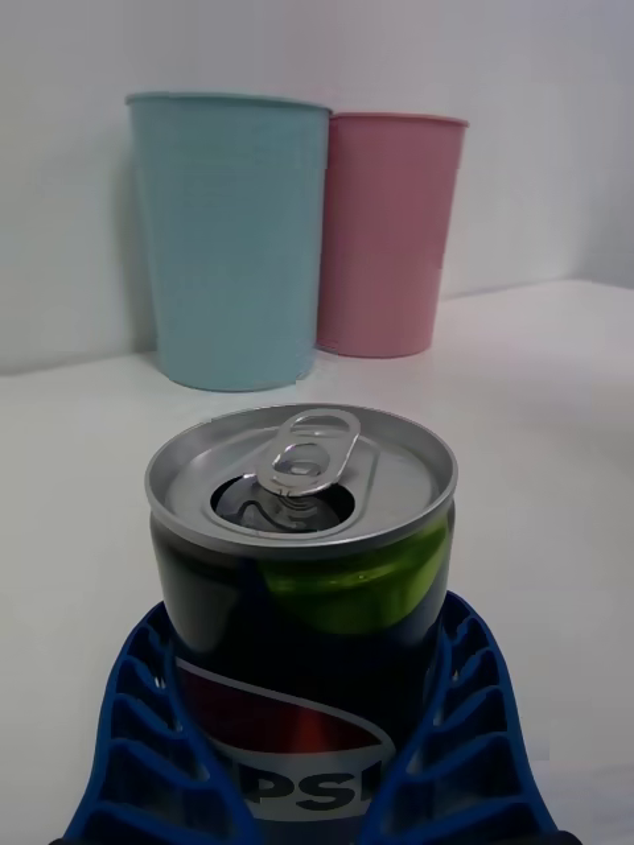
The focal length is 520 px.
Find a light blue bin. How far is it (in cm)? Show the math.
Position in the image: (231, 215)
Edge pixels: (227, 95), (227, 390)
Span in pixels = 390 − 95 = 295 px
Real span ≈ 21.9 cm
Distance = focal length × real span / span in pixels = 520 × 21.9 / 295 = 38.6 cm
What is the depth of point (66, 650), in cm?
21.2
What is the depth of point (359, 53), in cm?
54.5
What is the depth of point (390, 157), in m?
0.455
